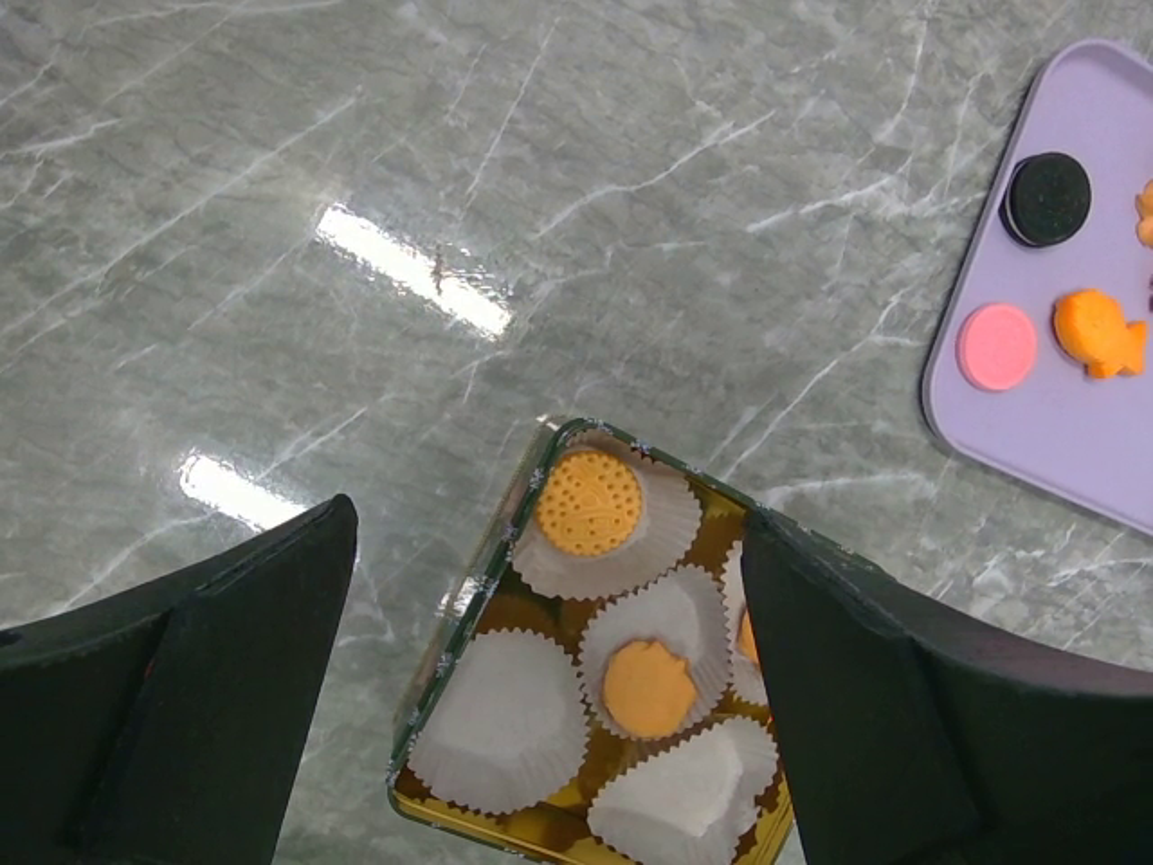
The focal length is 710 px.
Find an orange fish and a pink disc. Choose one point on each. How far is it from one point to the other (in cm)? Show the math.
Orange fish: pixel (1094, 334), depth ≈ 35.5 cm
Pink disc: pixel (998, 334), depth ≈ 35.7 cm
Gap across the image ≈ 4.8 cm
Depth gap = 35.7 - 35.5 = 0.2 cm
Distance = √(gap across the image² + depth gap²) = √(4.8² + 0.2²) = 4.8 cm
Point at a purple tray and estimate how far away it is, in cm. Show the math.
Location: (1071, 433)
Edges: (1037, 76), (1037, 485)
Size in the image = 485 - 76 = 409 px
Real size ≈ 21.0 cm
Distance from the camera = focal length × real size / size in the image = 710 × 21.0 / 409 = 36.5 cm
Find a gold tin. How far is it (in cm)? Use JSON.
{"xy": [490, 599], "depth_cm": 29.5}
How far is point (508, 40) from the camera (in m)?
0.307
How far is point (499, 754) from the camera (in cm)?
31.2
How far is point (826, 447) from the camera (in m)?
0.352
